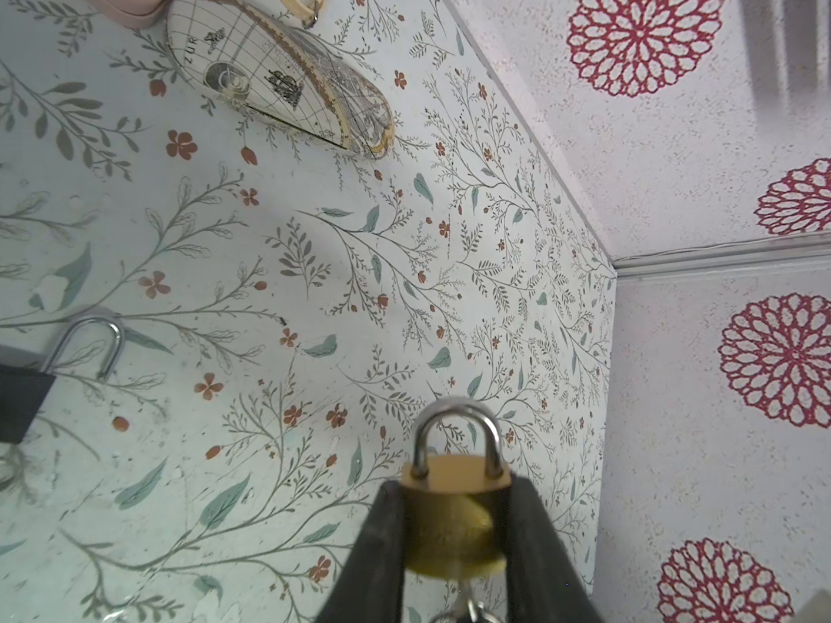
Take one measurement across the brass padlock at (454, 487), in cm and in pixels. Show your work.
Actual span ≈ 2.2 cm
Opposite edges: (402, 484), (507, 491)
Apparent span = √((507 - 402)² + (491 - 484)²) = 105 px
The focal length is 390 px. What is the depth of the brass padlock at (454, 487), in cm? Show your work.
Depth = focal length · actual span / apparent span = 390 · 2.2 / 105 = 8.2 cm
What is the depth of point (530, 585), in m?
0.061
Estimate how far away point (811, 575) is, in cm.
51.3
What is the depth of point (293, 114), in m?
0.261
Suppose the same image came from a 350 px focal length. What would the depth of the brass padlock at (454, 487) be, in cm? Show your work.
Depth = focal length · actual span / apparent span = 350 · 2.2 / 105 = 7.3 cm
